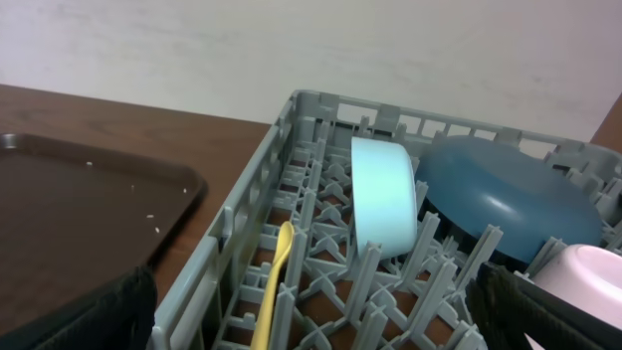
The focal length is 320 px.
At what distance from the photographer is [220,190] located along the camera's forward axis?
41.5cm

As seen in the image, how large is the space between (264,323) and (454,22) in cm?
53.1

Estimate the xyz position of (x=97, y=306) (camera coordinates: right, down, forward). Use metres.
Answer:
(-0.046, 0.028, 0.069)

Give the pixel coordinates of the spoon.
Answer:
[274,285]

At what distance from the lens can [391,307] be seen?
0.916 ft

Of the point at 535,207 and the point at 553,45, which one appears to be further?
the point at 553,45

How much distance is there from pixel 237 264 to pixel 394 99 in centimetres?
44.7

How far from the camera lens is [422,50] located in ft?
1.790

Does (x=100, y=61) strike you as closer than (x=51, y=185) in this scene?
No

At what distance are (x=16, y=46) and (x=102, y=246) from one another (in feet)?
1.634

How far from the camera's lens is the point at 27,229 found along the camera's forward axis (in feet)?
1.010

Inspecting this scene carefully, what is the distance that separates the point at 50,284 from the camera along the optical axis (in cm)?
26.2

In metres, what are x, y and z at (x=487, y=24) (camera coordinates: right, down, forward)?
(0.287, -0.246, 0.523)

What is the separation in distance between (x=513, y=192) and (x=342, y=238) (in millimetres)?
171

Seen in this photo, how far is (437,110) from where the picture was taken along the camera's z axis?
1.964 ft

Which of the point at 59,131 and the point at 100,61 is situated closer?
the point at 59,131

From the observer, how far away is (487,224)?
0.979 ft

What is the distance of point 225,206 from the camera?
0.754 ft
